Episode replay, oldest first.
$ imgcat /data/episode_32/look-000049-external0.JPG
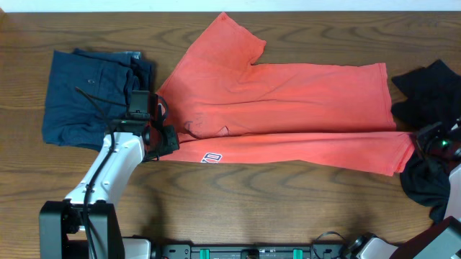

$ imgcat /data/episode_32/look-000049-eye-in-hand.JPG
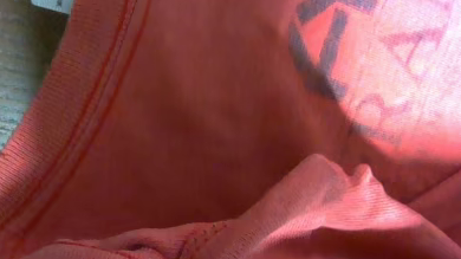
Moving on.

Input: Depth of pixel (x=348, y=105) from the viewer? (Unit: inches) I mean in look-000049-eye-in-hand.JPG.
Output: 6 inches
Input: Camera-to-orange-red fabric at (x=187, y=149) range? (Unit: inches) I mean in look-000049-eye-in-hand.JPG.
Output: 5 inches
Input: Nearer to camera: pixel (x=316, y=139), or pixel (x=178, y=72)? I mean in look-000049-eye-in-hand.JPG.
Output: Pixel (x=178, y=72)
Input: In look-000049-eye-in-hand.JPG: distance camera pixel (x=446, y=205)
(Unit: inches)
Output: 6 inches
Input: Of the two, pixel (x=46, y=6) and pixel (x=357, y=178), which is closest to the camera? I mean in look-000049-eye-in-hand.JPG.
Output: Pixel (x=46, y=6)
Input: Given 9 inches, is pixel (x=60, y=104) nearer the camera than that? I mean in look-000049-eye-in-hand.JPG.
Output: Yep
